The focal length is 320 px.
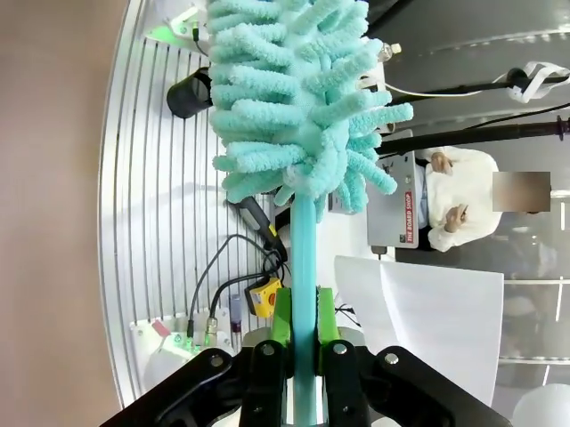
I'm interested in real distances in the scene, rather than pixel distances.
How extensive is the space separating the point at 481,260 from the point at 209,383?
222.2cm

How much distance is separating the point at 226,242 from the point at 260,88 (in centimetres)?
46.7

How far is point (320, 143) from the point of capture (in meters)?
0.106

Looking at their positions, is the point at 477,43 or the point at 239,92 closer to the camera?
the point at 239,92

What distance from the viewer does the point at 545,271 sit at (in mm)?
1617

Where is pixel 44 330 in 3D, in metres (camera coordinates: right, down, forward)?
(-0.319, 0.130, 0.315)

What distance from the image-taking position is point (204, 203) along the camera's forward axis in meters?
0.521

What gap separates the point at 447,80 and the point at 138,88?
7.817ft

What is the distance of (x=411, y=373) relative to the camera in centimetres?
8.8

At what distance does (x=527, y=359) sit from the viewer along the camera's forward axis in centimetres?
168.4

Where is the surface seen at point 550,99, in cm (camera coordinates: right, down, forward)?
(168.9, -85.3, 148.1)

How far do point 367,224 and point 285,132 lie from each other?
992mm

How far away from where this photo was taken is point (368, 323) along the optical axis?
2.302 ft

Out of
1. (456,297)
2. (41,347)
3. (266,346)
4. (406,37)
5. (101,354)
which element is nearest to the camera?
(266,346)

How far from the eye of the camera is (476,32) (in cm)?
187.1

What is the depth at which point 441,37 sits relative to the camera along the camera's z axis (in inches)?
80.61

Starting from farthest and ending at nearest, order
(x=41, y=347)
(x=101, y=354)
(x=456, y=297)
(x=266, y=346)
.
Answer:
(x=456, y=297), (x=101, y=354), (x=41, y=347), (x=266, y=346)

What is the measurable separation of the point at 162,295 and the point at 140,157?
0.213 meters

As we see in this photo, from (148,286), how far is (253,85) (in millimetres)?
421

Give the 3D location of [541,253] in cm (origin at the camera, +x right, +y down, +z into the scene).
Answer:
(161.3, 14.7, 163.0)

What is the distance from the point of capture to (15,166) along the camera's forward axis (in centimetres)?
29.4
